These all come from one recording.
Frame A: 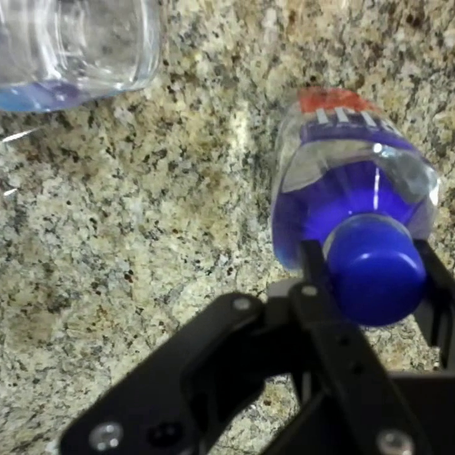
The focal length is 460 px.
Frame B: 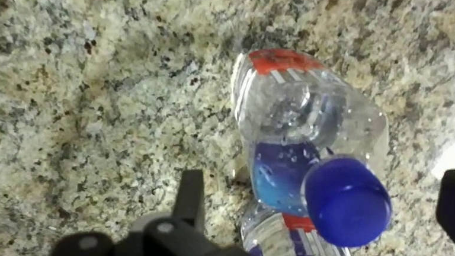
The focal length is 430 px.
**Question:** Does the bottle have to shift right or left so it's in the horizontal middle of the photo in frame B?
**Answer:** left

